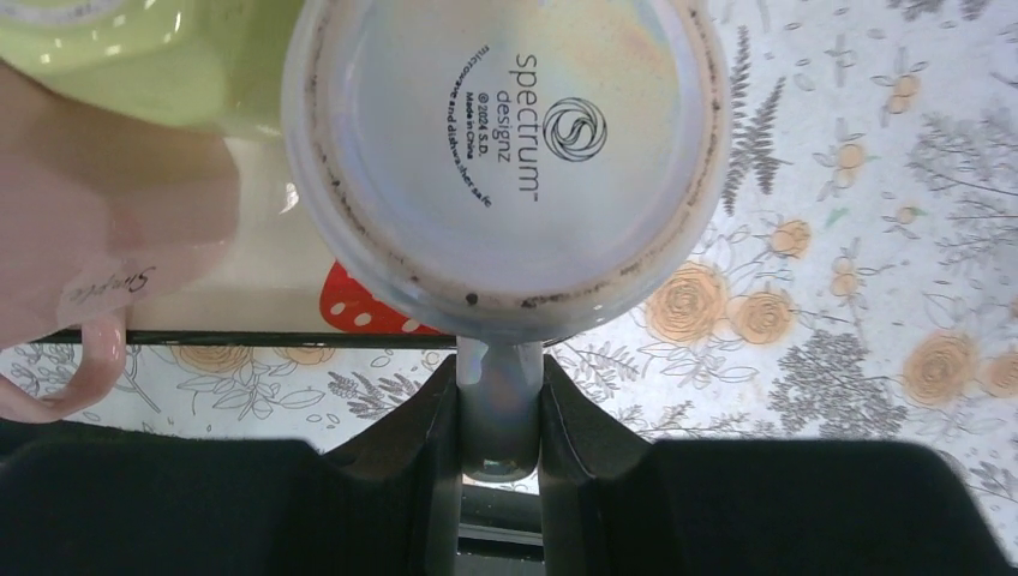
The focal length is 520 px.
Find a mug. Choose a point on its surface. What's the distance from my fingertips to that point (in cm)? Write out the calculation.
Where the fingertips would meet: pixel (503, 358), depth ≈ 14.9 cm
Mug: pixel (507, 135), depth ≈ 9.0 cm
Forward = object depth − fingertip depth = 9.0 − 14.9 = -5.9 cm
Right of the fingertips ≈ 0.1 cm
Down from the fingertips ≈ -4.6 cm
Straight-line distance = √(forward² + right² + down²) = √((-5.9)² + 0.1² + (-4.6)²) = 7.5 cm
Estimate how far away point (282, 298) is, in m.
0.218
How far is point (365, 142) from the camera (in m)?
0.088
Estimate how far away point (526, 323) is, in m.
0.094
